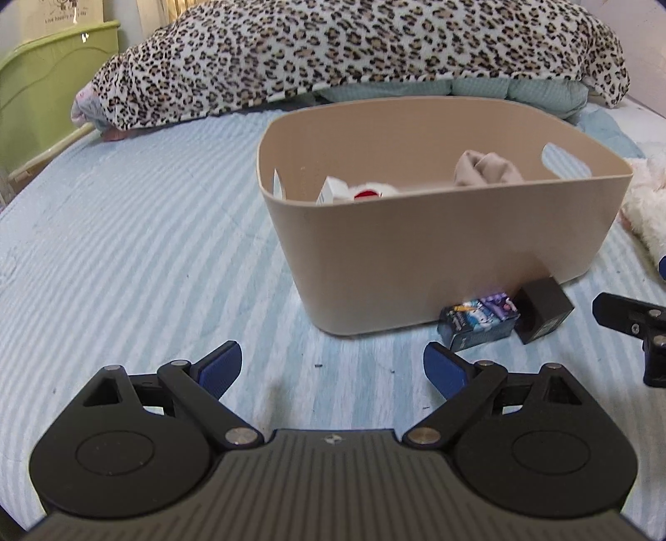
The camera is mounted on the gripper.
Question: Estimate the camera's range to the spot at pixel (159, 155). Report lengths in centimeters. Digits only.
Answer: 51.7

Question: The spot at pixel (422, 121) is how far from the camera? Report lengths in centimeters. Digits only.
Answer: 29.8

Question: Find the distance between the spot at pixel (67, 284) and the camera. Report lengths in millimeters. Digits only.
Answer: 272

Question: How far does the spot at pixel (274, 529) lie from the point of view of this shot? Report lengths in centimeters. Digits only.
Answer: 3.6

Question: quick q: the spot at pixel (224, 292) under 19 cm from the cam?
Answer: no

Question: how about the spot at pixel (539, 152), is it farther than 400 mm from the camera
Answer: no

